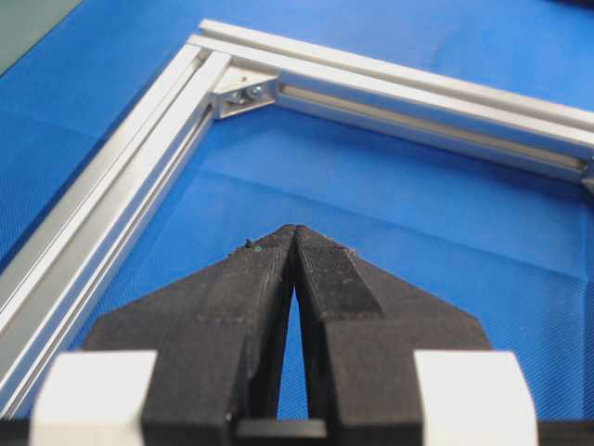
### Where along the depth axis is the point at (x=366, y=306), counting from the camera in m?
0.08 m

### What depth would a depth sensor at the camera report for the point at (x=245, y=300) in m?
0.09 m

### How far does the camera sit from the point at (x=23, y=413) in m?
0.22 m

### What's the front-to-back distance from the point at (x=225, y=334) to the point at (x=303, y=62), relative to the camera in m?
0.28 m

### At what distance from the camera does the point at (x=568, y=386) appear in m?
0.25 m

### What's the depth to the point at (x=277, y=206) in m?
0.30 m

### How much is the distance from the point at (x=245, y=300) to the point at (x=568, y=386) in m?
0.21 m

